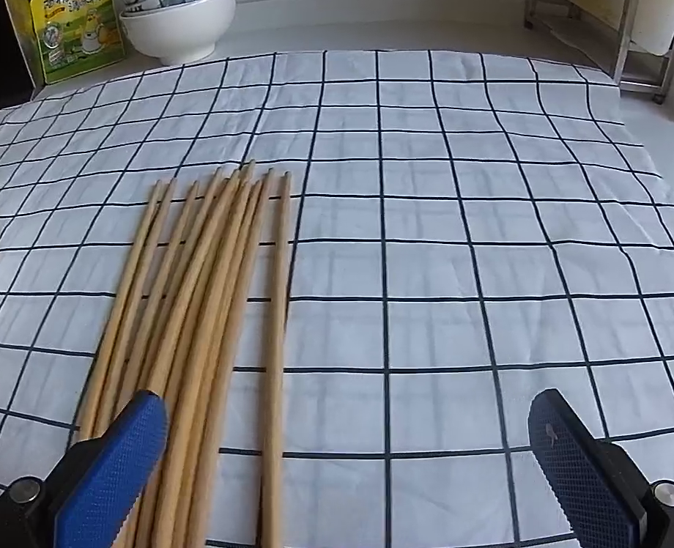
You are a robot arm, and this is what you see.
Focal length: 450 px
camera to the surface at (251,409) distance pls
Reply in plain English.
17.8 cm or so.
Along the camera's viewing axis, how much farther is the surface at (419,65) than the surface at (432,545)? Reply in plain English.
by 22.1 cm
How far apart are the surface at (251,409) and the surface at (432,545) in real space, point to point? Reply in plain English.
Straight line: 9.0 cm.
distance the surface at (6,102) and the surface at (398,83)
Reply in plain English.
About 51.5 cm.
distance from camera to the surface at (380,130)? Reply in plain English.
It's about 31.4 cm away.
In this picture, how far from the camera is the surface at (119,311)? Reply in plain English.
Roughly 21.1 cm from the viewpoint.
What's the camera depth reading for the surface at (6,102)? Reply in plain English.
It's roughly 45.7 cm from the lens.
